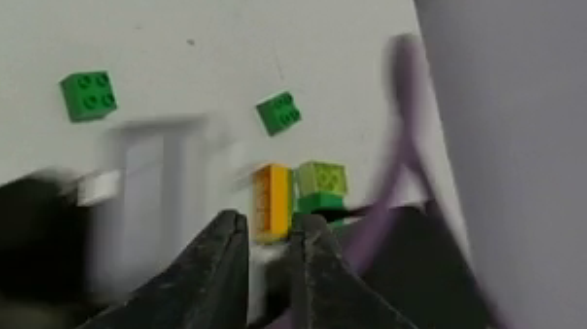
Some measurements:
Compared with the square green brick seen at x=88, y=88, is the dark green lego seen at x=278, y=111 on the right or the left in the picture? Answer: right
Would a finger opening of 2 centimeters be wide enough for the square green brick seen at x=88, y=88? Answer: no
